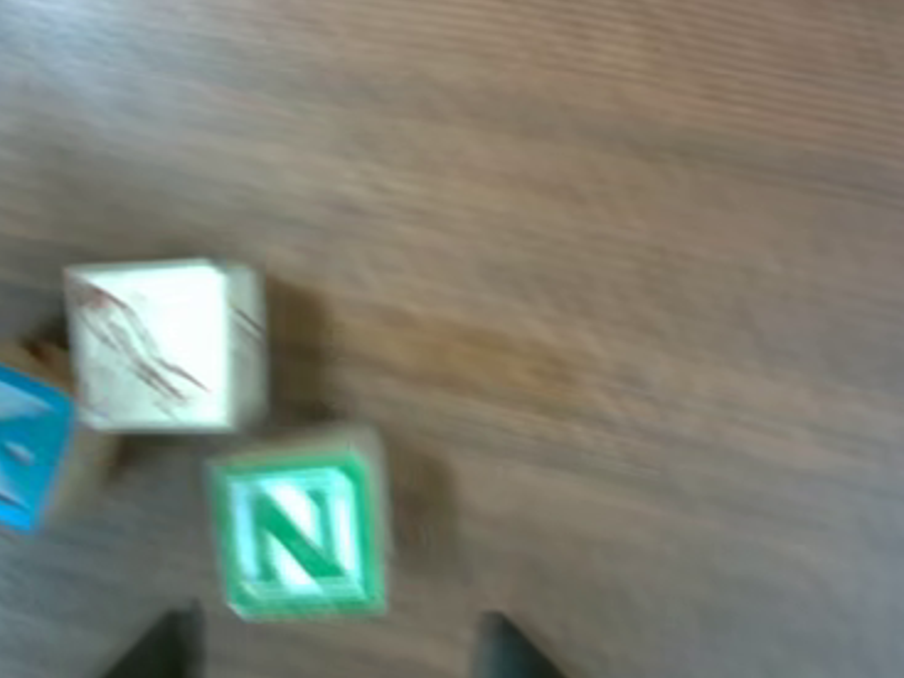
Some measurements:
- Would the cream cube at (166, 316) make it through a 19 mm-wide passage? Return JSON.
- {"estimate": false}
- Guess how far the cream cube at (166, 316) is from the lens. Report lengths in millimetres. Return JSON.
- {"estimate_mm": 147}
